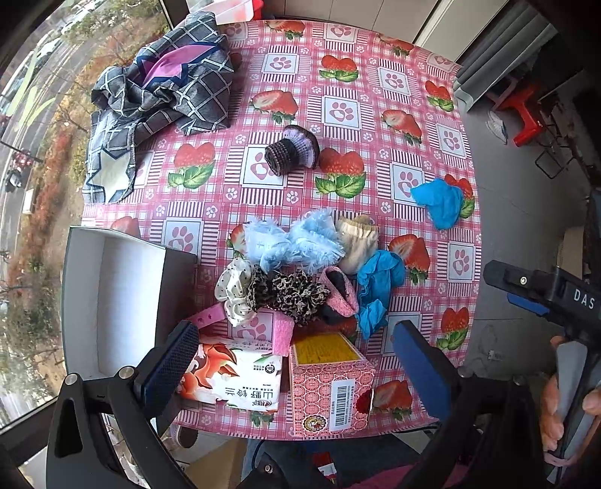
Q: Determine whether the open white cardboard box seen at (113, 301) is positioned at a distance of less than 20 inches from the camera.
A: yep
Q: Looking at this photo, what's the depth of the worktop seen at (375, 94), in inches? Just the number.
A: 13.9
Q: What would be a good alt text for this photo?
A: A robot gripper hovers over a table by a window, where boxes and a pile of small fabric items sit on a pink checked tablecloth.
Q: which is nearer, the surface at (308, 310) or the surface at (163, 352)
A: surface at (163, 352)
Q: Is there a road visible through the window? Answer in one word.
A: Yes
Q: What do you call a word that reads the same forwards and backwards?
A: A palindrome
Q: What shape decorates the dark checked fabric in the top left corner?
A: Stars
